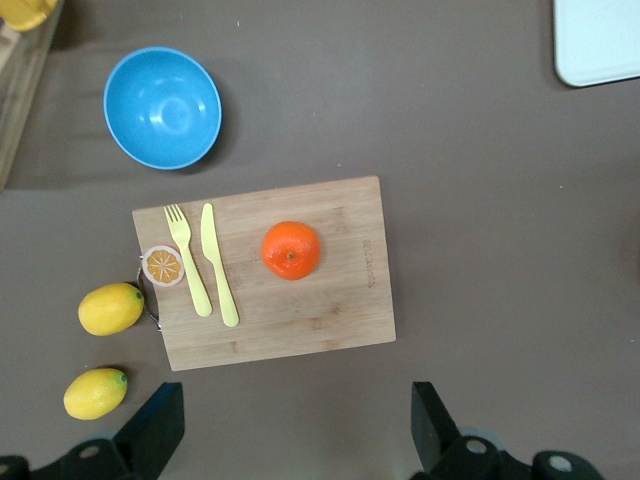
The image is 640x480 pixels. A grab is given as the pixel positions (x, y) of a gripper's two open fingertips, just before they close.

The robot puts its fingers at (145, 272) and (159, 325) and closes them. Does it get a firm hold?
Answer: No

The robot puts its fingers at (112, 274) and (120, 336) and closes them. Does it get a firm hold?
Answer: Yes

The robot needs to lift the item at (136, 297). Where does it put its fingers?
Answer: [[94, 280], [137, 329]]

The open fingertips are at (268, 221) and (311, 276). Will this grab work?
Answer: Yes

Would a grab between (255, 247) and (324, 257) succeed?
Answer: Yes

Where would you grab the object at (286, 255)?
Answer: [[256, 241], [325, 257]]

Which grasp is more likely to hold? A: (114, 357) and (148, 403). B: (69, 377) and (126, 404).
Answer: B

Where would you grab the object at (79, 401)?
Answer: [[74, 370], [124, 408]]

